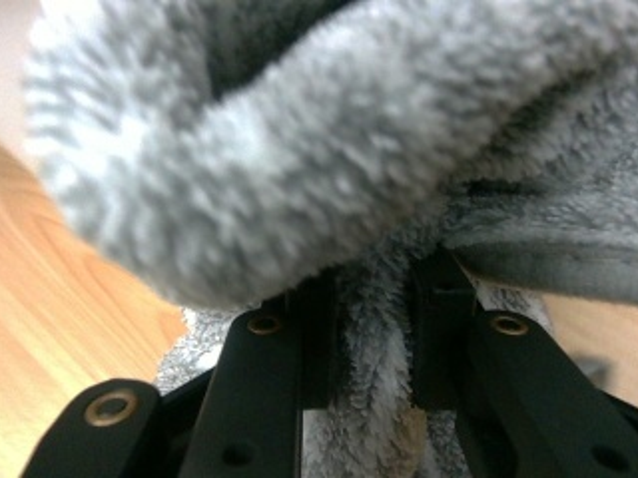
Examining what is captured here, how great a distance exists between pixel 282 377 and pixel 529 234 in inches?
2.23

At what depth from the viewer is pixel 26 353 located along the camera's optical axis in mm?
192

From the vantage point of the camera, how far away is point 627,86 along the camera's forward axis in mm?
76

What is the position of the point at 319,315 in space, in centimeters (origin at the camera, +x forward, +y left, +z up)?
(7.7, 0.0, -1.4)

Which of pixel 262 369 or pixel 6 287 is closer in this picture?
pixel 262 369

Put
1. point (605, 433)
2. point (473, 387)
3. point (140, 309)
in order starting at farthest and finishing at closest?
1. point (140, 309)
2. point (473, 387)
3. point (605, 433)

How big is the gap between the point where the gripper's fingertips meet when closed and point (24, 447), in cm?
15.5

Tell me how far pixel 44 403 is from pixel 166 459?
151mm

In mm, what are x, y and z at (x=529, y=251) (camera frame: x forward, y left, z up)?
(89, -43, -3)

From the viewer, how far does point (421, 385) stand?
0.08m

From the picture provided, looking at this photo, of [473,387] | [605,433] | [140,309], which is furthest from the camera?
[140,309]

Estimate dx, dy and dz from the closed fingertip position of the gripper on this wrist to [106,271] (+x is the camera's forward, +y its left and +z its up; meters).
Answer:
(0.099, 0.112, -0.010)

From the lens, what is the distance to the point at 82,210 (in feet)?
0.20

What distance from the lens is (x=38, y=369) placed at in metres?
0.19

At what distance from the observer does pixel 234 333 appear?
2.82 inches

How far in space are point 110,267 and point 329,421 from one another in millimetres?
167

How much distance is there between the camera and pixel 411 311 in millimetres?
82

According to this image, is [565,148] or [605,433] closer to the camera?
[605,433]

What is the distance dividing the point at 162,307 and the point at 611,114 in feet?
0.59

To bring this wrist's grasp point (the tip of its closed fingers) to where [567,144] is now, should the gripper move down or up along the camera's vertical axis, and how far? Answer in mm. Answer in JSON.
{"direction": "up", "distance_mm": 24}

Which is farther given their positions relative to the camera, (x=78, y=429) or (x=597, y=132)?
(x=597, y=132)

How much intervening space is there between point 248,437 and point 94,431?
2.0 cm

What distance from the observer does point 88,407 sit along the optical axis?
5.9 cm

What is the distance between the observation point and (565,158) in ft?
0.27

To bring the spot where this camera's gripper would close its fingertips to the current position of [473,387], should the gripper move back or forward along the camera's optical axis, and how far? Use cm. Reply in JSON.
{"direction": "back", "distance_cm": 4.2}

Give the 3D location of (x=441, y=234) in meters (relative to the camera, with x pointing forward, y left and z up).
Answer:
(0.090, -0.025, 0.001)
